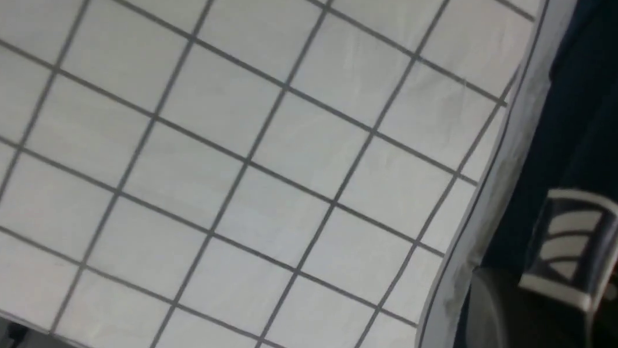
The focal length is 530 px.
From where this photo was taken, how far away is the surface at (205, 173)?

25.7 cm.

Is the surface at (313, 164) less than 10 cm out from the lens?

No.

Roughly how far is the surface at (10, 128) from the surface at (205, 173) in the actual scene?

9.2 cm.

Say how far the surface at (78, 98) is from the surface at (313, 164).

11.5 cm.

